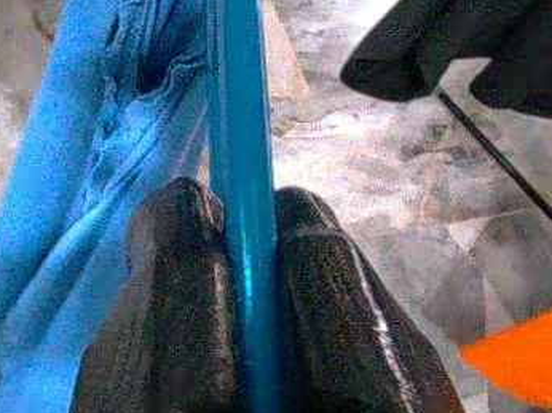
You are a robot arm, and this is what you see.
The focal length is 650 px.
How far back from point (410,298) is point (501,160) along the optical axis? No need to be exact. Tell me briefly.

The gap is 253 millimetres.

Is point (393,329) further away from the camera than point (527,249)?

no

Say how much deeper point (421,180) sits than point (235,397). No need to be exact. Tell me briefly.

About 1147 millimetres.

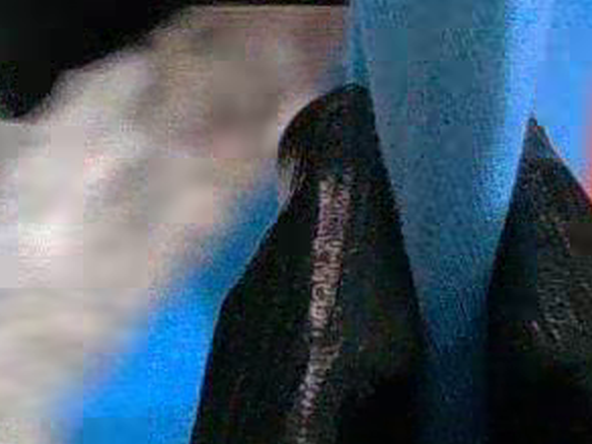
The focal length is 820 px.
How far back from point (416,256) is point (53,171) along the optical axis? No need to be exact. Tell me briefly.

The gap is 828 millimetres.

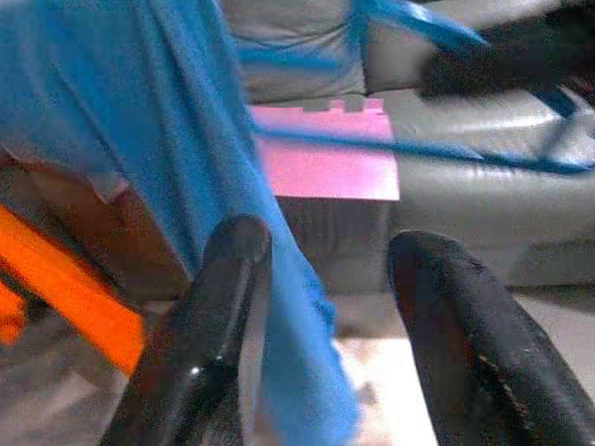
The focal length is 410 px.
How far back from point (518,322) is point (78,247) along the optical axis? No need to be exact. Tell me briefly.

The gap is 877 millimetres.

